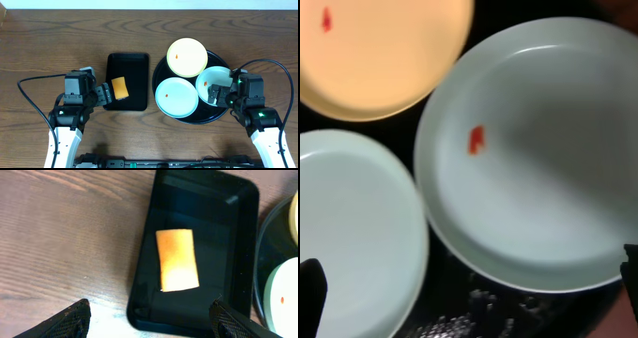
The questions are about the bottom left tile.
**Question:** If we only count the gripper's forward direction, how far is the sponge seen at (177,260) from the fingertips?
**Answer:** 13.3 centimeters

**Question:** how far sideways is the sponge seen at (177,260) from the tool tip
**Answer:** 4.2 centimeters to the right

